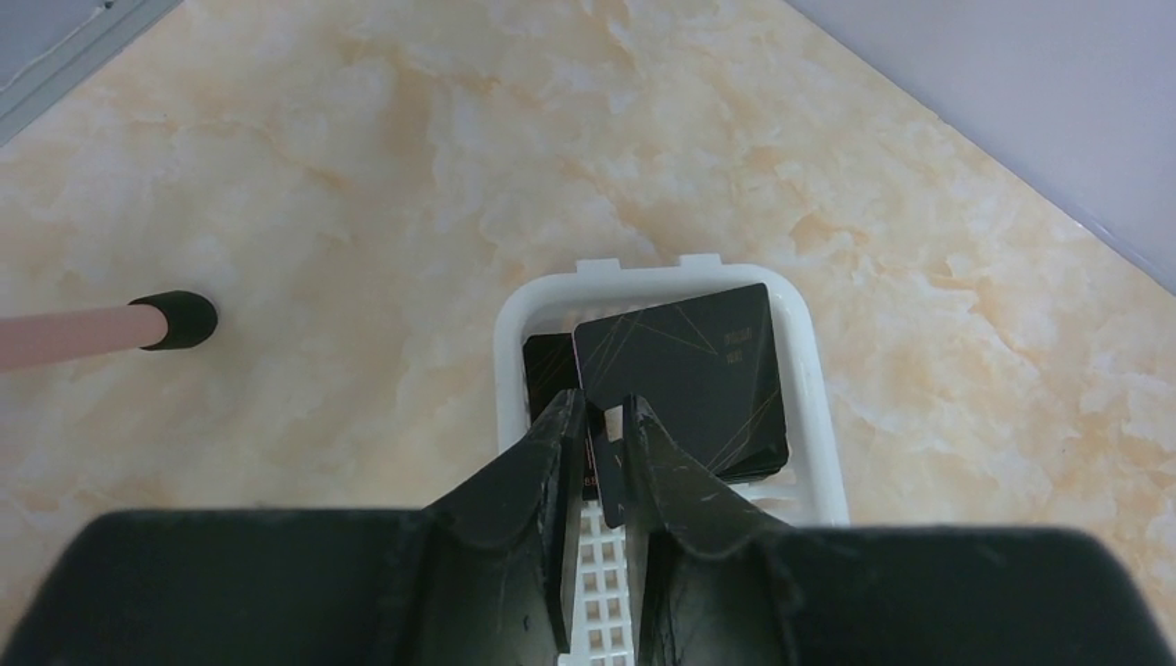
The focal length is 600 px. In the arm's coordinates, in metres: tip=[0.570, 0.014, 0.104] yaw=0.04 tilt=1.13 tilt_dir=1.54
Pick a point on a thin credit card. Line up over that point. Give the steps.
Thin credit card: at (684, 353)
Where the gripper would land: (563, 437)
Error right in the picture ≈ 0.033 m
Error up in the picture ≈ 0.023 m
Picture right, in the arm's axes = (cos(yaw), sin(yaw)) = (cos(0.04), sin(0.04)) = (0.999, 0.040)
Picture up, in the arm's axes = (-sin(yaw), cos(yaw)) = (-0.040, 0.999)
Move = error right × picture right + error up × picture up = 0.033 × (0.999, 0.040) + 0.023 × (-0.040, 0.999) = (0.032, 0.024) m
New position = tip + move = (0.570, 0.014) + (0.032, 0.024) = (0.602, 0.038) m
Distance to move = √(0.032² + 0.024²) = 0.040 m
Already lined up (within 0.02 m)? 0.040 ≥ 0.02, so no
